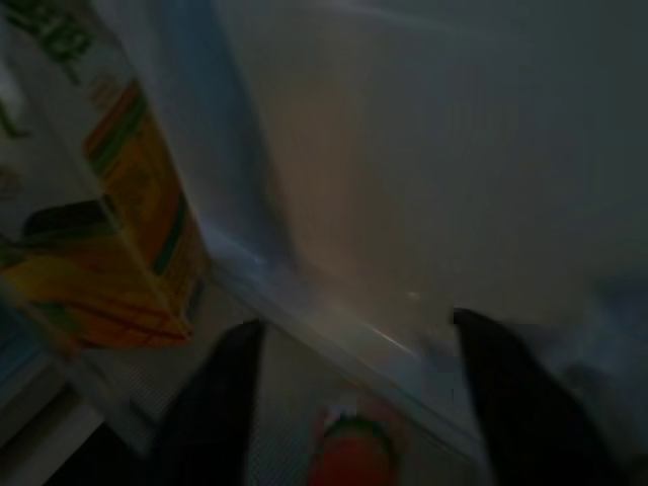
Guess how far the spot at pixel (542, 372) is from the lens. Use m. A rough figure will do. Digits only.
0.08

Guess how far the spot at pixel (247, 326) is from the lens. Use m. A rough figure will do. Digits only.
0.11

